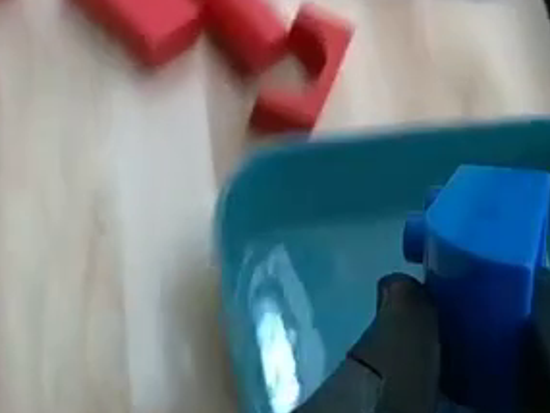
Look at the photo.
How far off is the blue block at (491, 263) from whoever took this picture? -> Roughly 82mm.
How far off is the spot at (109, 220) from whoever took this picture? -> Roughly 290mm.
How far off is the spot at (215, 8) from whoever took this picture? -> Roughly 312mm.
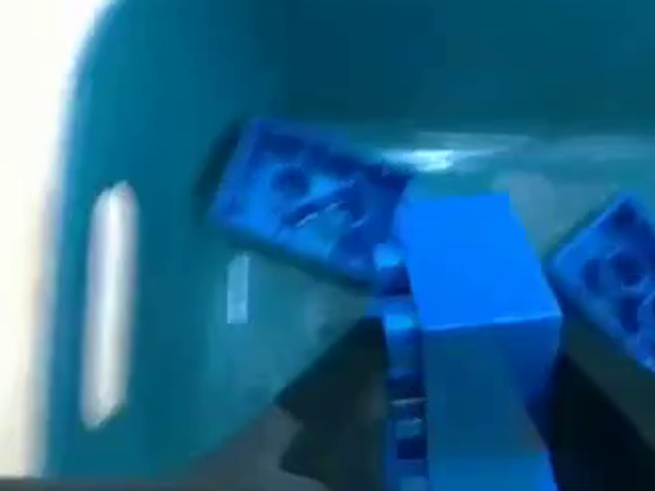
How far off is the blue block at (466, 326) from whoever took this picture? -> Roughly 85mm.
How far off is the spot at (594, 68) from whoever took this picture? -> Roughly 168mm.
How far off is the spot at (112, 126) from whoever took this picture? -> Roughly 133mm.
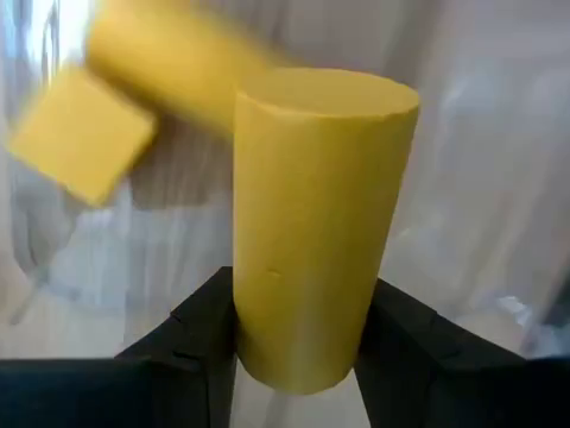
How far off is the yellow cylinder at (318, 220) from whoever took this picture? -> Roughly 63mm.
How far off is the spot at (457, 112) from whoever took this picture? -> Roughly 182mm.
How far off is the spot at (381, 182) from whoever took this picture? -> Roughly 63mm.
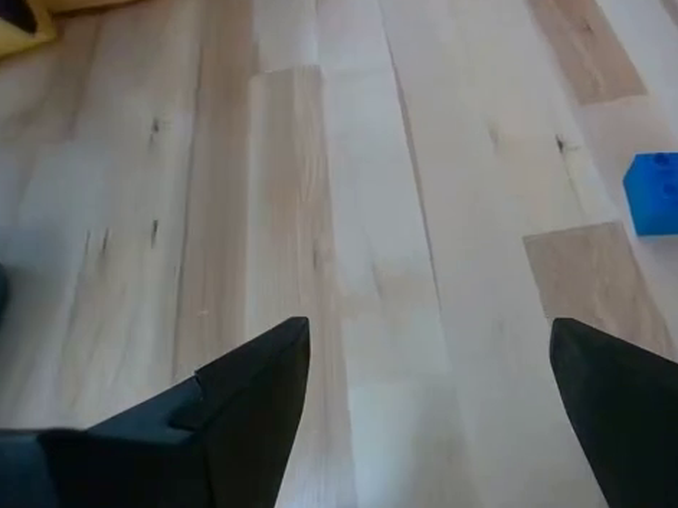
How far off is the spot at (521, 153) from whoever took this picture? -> Roughly 232mm.
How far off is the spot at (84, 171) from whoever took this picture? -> Roughly 286mm.
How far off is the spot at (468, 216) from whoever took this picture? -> Roughly 220mm.
